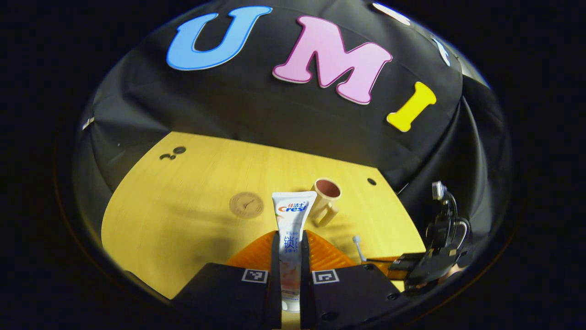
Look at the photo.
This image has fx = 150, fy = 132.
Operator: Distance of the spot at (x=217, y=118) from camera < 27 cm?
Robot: No
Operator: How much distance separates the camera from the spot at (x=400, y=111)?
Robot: I'd estimate 45.9 cm.
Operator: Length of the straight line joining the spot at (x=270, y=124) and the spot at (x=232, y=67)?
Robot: About 28.4 cm apart.
